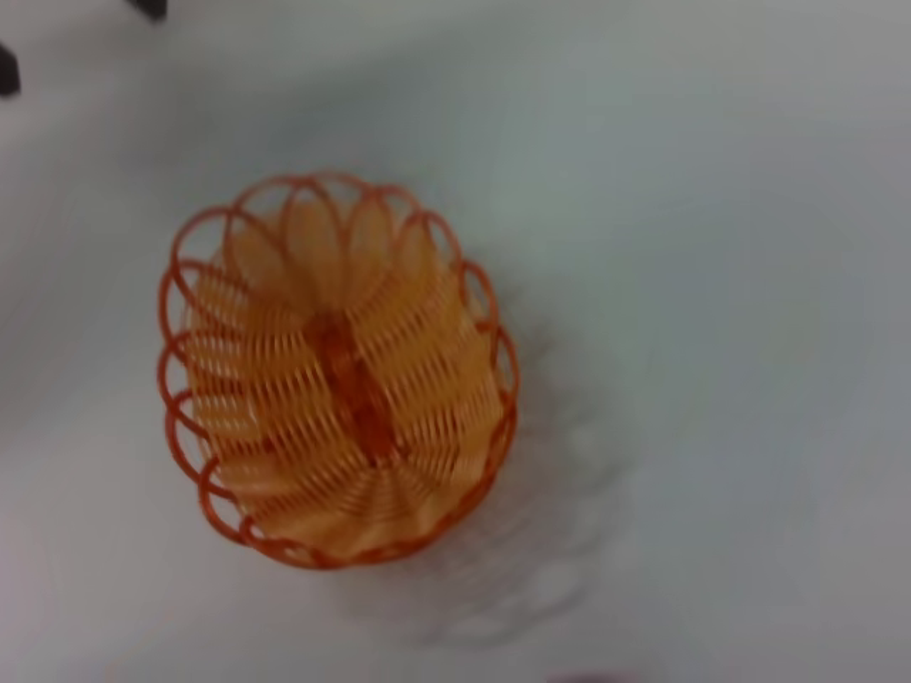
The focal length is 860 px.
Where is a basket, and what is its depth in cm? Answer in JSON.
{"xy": [343, 349], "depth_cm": 36.4}
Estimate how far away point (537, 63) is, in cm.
43.8
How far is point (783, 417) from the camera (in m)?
0.32
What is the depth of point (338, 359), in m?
0.36
